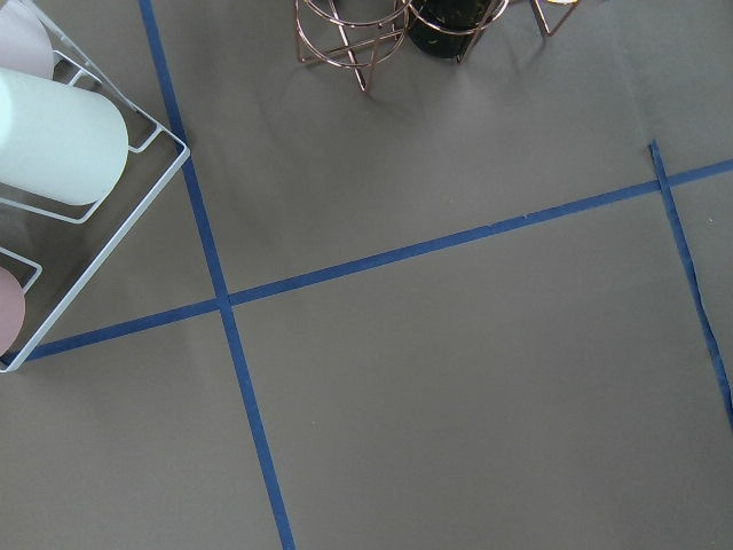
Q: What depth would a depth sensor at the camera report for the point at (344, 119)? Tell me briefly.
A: Roughly 0.454 m.
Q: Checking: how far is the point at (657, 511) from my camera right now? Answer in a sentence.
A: It's about 0.458 m away.
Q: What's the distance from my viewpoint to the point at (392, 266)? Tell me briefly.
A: Estimated at 0.450 m.
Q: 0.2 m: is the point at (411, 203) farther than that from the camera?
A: yep
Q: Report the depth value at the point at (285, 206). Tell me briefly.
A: Close to 0.445 m.
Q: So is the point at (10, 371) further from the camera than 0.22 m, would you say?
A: yep
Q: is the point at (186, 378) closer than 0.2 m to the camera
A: nope
